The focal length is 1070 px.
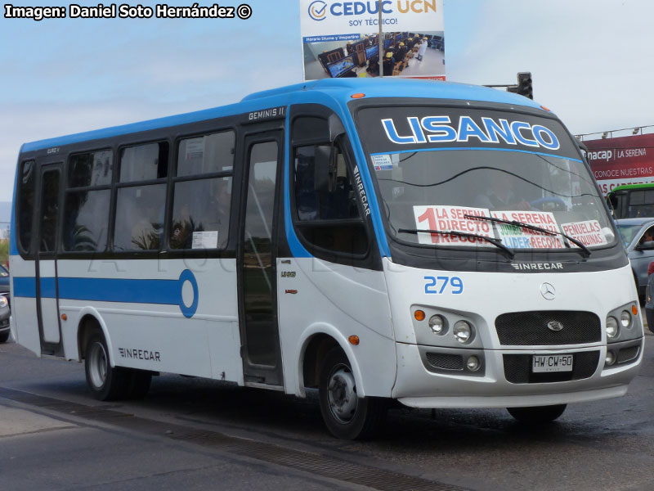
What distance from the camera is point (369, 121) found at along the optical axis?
27.5ft

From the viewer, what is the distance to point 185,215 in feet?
34.3

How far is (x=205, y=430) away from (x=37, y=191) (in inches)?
195

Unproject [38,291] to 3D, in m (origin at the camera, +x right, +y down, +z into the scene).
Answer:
(-3.51, 0.56, 12.99)

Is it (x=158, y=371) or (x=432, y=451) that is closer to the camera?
(x=432, y=451)

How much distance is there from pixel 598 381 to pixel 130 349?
5265 mm

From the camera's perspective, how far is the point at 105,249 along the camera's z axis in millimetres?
11742

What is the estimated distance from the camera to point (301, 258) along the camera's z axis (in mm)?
8734

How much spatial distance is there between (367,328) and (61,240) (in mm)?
5772

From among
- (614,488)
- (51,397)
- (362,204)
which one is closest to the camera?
(614,488)

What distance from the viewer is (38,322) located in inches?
512

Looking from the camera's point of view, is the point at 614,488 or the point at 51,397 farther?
the point at 51,397

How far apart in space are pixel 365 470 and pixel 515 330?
1490 mm

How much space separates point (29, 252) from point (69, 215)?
1017 mm

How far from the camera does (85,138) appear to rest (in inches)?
489

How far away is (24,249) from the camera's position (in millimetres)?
13289

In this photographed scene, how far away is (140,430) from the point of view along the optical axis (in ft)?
31.6

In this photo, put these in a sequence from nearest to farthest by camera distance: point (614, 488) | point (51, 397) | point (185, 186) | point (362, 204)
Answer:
point (614, 488) < point (362, 204) < point (185, 186) < point (51, 397)

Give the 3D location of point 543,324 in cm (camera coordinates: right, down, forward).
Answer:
(159, 58, 784)

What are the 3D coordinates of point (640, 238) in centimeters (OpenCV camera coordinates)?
(631, -14, 2148)

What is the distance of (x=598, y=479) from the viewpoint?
6.91 m

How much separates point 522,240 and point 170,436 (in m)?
3.47

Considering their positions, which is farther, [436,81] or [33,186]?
[33,186]
